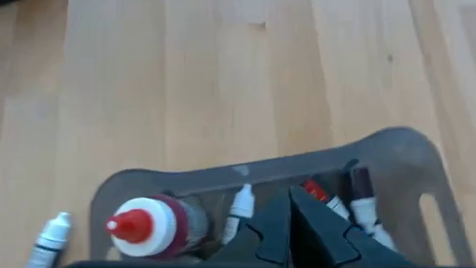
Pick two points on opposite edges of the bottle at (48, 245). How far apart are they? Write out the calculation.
Actual size ≈ 1.9 cm
Opposite edges: (36, 239), (60, 251)
Size in pixels = √((60 - 36)² + (251 - 239)²) = 27 px
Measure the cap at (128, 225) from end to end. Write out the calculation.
Actual size ≈ 1.9 cm
Opposite edges: (107, 225), (152, 225)
Size in pixels = 152 - 107 = 45 px
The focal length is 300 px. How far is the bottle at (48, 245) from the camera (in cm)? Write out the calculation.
Distance = focal length · actual size / size in pixels = 300 · 1.9 / 27 = 21.1 cm
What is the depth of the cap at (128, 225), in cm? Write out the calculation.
Distance = focal length · actual size / size in pixels = 300 · 1.9 / 45 = 12.7 cm
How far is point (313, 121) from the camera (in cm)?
26.9
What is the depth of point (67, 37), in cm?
28.7
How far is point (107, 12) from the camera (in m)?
0.295
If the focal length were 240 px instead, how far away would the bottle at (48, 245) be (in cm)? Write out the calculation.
Distance = focal length · actual size / size in pixels = 240 · 1.9 / 27 = 16.9 cm
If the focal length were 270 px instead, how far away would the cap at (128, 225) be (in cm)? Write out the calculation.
Distance = focal length · actual size / size in pixels = 270 · 1.9 / 45 = 11.4 cm
